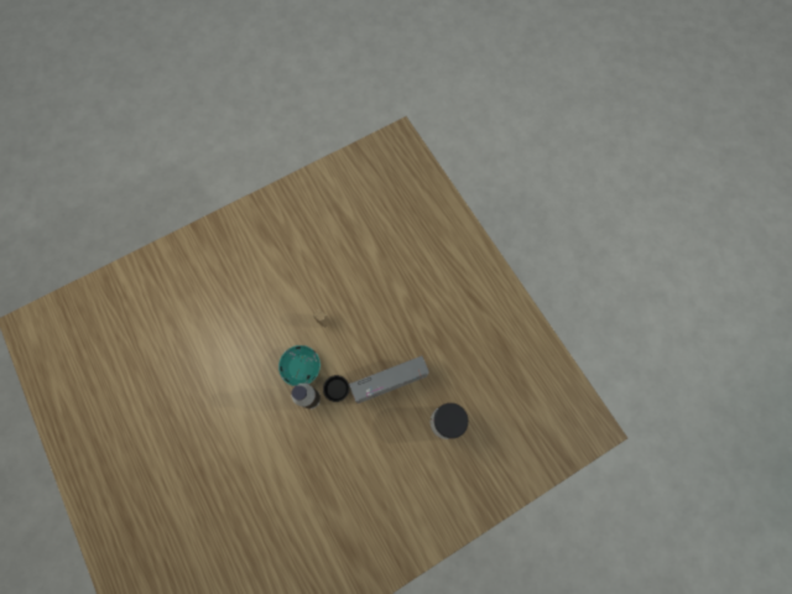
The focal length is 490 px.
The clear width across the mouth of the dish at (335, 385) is 5.6 cm.
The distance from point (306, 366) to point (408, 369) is 25.4 cm.
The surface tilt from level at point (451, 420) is 0°.
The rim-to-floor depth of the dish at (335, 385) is 1.5 cm.
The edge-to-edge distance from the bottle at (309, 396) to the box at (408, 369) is 7.6 cm.
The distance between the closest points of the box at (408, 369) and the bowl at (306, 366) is 8.2 cm.
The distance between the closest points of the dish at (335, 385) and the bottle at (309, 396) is 1.0 cm.
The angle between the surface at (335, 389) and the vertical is 89°.
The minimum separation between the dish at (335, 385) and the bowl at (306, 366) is 2.3 cm.
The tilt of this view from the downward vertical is 17°.
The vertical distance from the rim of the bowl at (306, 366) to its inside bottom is 2.8 cm.
